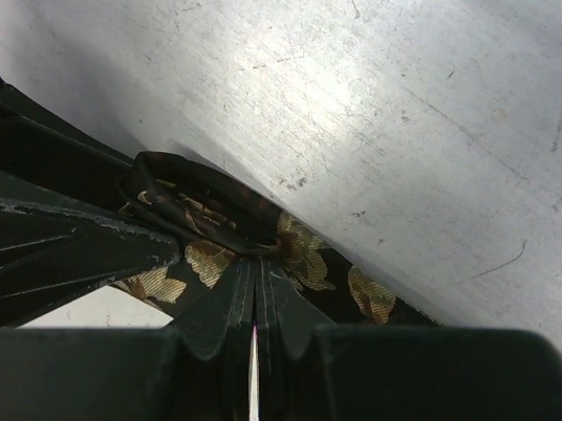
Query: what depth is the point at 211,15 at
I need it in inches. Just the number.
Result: 5.4
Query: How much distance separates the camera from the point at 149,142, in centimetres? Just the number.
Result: 17.0
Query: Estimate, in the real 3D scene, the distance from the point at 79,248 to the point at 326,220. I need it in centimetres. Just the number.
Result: 8.7
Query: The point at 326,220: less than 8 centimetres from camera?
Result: No.
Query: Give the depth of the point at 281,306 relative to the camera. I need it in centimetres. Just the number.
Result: 9.3
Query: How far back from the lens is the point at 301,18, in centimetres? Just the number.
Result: 12.7
